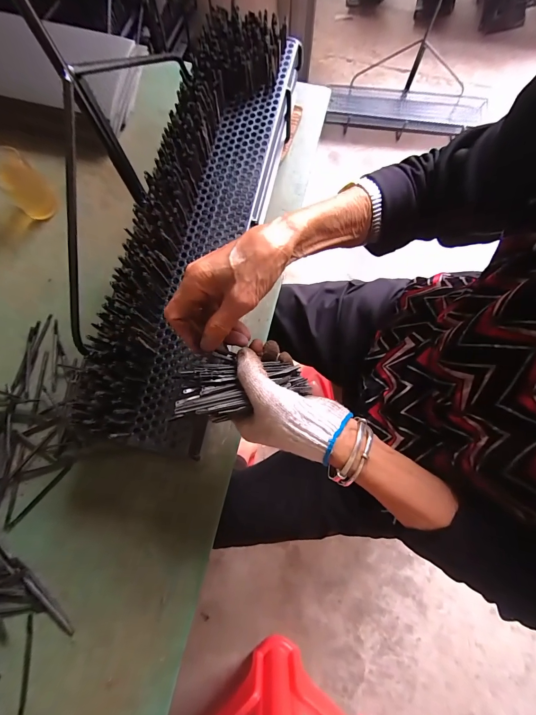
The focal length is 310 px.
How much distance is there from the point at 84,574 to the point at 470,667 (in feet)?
3.705

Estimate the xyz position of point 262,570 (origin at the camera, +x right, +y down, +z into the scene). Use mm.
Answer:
(-14, 616, 889)

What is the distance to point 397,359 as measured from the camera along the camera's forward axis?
1.240ft

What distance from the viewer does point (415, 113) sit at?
1211 millimetres

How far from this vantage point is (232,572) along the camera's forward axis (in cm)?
87.8

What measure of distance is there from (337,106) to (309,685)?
1.896 m

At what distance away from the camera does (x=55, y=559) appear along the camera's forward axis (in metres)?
0.394

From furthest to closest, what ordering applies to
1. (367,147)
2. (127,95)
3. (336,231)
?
(367,147) > (127,95) > (336,231)

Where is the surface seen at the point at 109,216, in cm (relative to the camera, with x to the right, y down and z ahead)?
(-25.6, -22.8, 51.8)

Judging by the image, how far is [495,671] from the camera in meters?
0.869

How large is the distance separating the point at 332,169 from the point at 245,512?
4.494 feet

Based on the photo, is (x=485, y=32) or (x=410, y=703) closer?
(x=410, y=703)

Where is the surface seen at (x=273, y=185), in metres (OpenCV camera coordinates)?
(0.010, -0.273, 0.507)

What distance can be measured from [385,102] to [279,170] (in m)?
1.121

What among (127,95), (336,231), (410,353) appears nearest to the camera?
(336,231)

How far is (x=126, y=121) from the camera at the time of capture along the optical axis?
56.7 cm

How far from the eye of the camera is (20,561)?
0.396 metres

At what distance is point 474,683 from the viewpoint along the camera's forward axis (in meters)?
0.859

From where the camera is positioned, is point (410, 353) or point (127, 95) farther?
point (127, 95)

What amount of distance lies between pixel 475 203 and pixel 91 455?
20.83 inches

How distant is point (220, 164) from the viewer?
42.3cm

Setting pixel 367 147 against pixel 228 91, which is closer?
pixel 228 91

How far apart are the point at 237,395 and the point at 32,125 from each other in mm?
598
